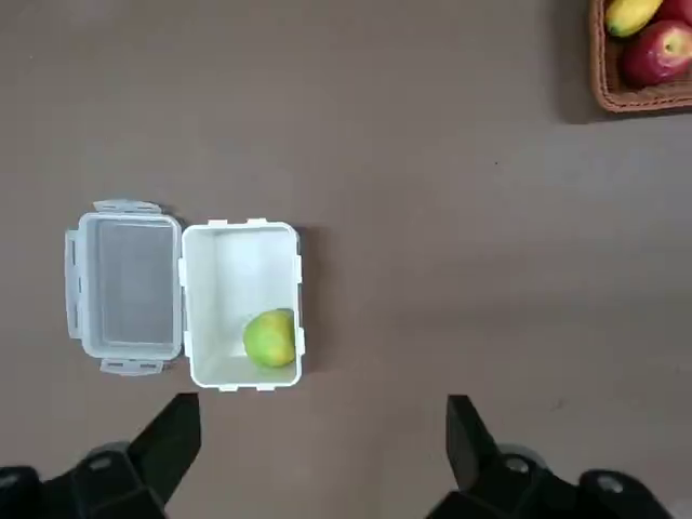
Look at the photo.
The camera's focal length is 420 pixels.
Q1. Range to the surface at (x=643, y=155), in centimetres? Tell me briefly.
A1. The surface at (x=643, y=155) is at a depth of 62.7 cm.

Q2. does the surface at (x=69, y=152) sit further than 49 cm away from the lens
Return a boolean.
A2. True

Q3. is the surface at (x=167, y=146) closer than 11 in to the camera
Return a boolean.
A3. False

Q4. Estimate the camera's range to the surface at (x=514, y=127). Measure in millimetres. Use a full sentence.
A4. The surface at (x=514, y=127) lies at roughly 623 mm from the camera.

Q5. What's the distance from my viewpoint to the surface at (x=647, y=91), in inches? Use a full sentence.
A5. The surface at (x=647, y=91) appears at a camera distance of 23.3 in.

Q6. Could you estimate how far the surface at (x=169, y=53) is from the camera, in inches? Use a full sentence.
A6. The surface at (x=169, y=53) has a depth from the camera of 24.2 in.

